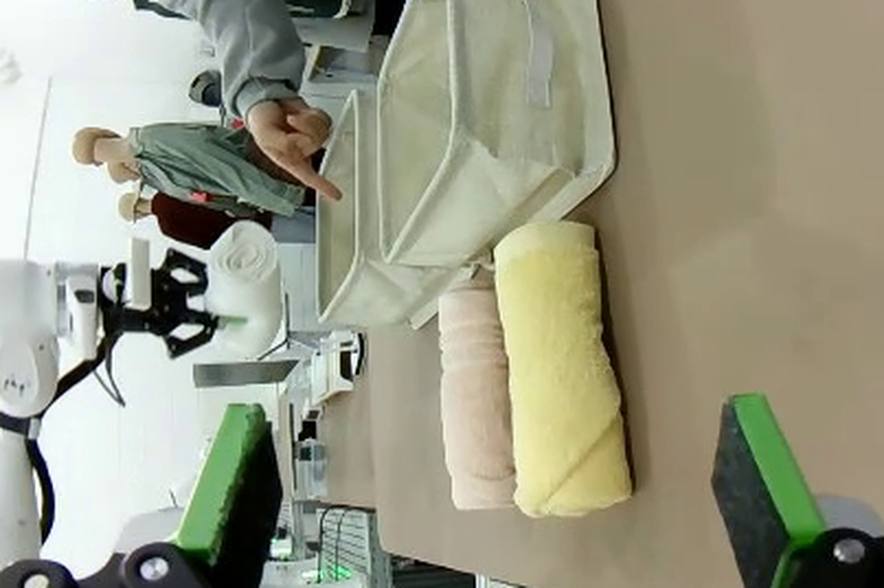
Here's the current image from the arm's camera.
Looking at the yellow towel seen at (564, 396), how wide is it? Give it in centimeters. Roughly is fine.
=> Roughly 7 centimeters.
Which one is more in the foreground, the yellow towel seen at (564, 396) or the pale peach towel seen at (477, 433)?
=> The yellow towel.
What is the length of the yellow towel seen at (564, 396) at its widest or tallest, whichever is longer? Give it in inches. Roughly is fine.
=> Roughly 8 inches.
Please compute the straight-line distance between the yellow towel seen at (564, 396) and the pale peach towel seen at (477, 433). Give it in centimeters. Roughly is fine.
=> Roughly 17 centimeters.
